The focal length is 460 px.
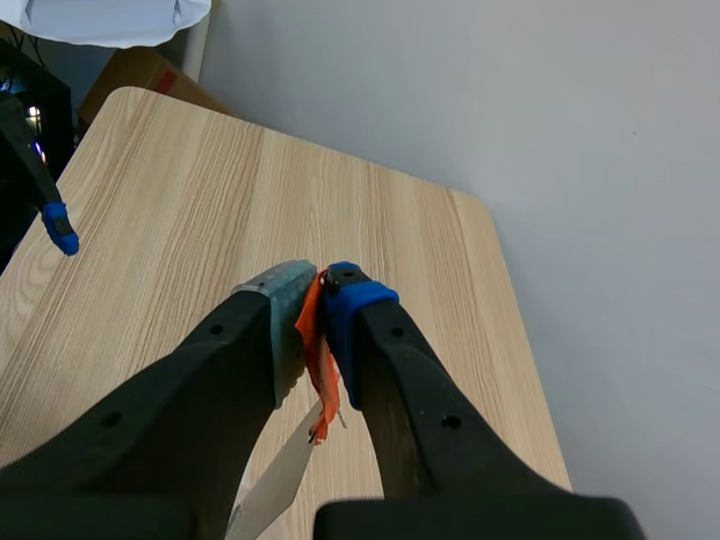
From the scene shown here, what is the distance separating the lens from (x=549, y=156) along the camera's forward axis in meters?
0.692

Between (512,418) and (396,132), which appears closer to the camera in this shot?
(512,418)

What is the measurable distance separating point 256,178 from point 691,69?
0.566 metres

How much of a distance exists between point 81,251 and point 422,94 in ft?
1.812

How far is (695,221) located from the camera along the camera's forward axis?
63.1 cm

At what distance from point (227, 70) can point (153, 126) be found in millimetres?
418

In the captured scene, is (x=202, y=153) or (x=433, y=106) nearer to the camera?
(x=202, y=153)

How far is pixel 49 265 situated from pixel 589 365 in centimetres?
84.8

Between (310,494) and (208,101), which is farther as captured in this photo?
(208,101)

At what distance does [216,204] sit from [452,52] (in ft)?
1.402

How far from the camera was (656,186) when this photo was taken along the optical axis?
24.99 inches

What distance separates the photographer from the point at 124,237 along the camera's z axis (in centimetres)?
47.3

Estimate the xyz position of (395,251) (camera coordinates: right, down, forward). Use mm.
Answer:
(48, -25, 623)

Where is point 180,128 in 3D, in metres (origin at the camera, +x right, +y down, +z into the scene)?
(-0.238, -0.188, 0.601)

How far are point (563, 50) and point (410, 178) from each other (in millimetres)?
281

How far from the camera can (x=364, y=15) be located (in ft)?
2.389

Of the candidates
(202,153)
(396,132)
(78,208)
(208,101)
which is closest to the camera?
(78,208)

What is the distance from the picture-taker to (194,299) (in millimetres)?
462

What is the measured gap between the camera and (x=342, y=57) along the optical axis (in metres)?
0.785

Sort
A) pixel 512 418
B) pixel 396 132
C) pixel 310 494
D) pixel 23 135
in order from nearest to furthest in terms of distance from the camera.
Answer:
pixel 23 135, pixel 310 494, pixel 512 418, pixel 396 132

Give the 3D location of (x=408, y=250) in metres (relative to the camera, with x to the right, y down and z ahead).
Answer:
(0.067, -0.027, 0.635)

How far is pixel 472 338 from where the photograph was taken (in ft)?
1.914

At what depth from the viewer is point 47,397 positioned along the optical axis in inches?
14.12
